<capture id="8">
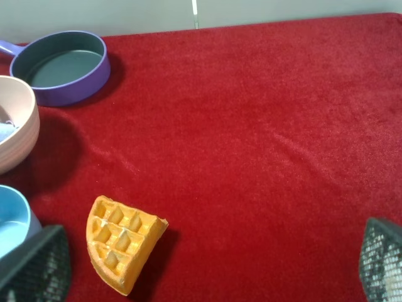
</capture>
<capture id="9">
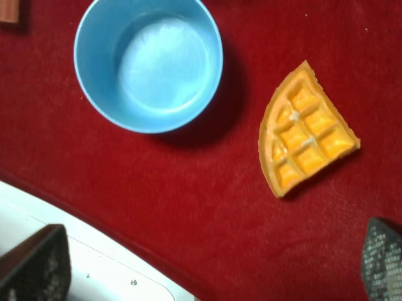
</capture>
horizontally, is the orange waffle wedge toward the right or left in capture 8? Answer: Left.
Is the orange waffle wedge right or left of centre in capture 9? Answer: Right.
